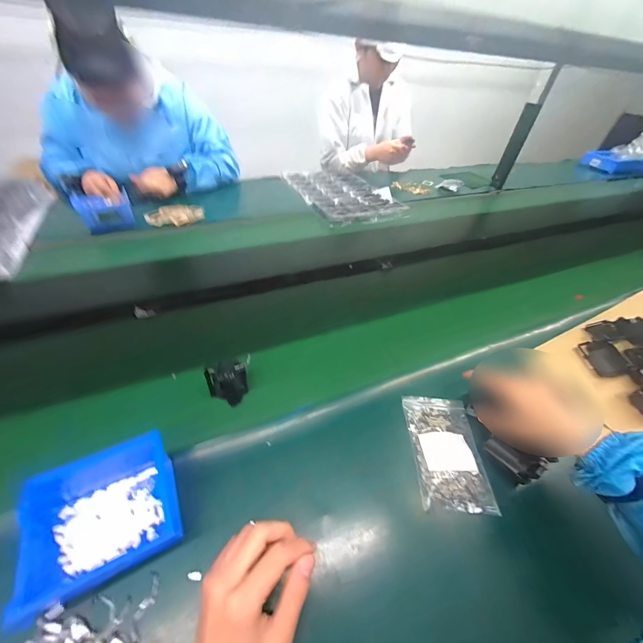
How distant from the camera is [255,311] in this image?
1.794ft

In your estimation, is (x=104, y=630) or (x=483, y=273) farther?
(x=483, y=273)

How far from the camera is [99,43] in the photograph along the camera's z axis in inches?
27.66

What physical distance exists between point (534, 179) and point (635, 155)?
41.3cm

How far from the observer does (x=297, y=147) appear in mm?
1330

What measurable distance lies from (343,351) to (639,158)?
202.2 cm

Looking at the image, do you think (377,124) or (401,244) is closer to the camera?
(401,244)

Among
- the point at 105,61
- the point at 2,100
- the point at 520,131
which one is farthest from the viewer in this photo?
the point at 2,100

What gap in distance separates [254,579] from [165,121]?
3.915 ft

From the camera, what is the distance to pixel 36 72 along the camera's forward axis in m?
1.34

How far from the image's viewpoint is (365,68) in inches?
44.39

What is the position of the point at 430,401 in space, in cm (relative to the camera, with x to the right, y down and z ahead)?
(17.3, 12.6, 44.5)

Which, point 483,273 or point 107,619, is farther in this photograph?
point 483,273

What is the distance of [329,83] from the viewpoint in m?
1.16

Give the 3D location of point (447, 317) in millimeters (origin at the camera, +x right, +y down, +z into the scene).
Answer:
(461, -14, 1027)

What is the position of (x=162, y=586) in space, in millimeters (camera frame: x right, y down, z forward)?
(-160, 267, 283)

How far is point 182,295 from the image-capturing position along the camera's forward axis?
606mm

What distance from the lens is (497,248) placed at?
890 millimetres

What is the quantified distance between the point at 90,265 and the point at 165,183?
347 millimetres

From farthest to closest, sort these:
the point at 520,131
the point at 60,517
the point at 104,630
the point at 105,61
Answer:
the point at 520,131 > the point at 105,61 > the point at 60,517 > the point at 104,630

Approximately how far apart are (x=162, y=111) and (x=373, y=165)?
91.6 cm

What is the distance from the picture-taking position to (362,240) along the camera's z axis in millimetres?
1130

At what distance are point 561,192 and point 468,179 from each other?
0.74m
